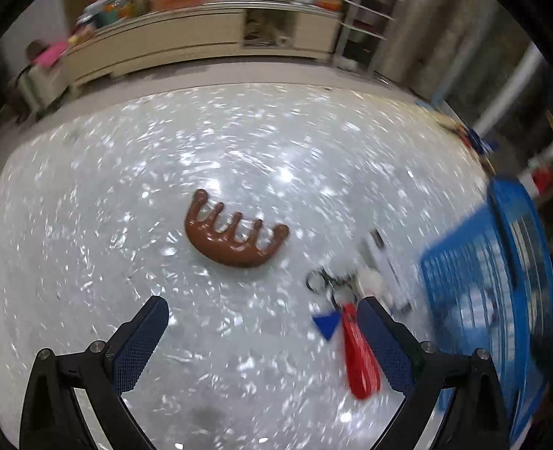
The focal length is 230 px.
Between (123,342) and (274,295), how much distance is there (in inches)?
6.18

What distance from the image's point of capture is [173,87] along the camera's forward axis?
103.6 centimetres

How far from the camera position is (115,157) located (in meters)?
0.243

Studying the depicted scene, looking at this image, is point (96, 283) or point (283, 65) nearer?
point (96, 283)

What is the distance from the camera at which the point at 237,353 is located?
178 millimetres

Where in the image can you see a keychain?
(348,320)

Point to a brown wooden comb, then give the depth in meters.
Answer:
(235,254), 0.198 meters

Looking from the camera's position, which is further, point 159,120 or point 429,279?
point 159,120

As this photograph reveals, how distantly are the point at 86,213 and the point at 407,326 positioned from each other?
1.331 ft

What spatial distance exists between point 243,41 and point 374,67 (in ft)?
3.473

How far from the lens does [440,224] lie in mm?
280

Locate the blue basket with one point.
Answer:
(484, 283)

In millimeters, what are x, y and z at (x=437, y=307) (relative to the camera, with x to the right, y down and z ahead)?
(186, 92, 200)

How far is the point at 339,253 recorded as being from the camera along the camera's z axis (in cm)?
23.4

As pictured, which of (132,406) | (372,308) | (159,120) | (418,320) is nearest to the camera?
(372,308)

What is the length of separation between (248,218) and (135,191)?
14.1cm

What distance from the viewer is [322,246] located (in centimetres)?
23.5

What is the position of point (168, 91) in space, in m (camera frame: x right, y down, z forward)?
(-0.183, -0.234, 0.311)

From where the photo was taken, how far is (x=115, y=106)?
0.938ft

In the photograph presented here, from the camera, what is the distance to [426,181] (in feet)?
1.024
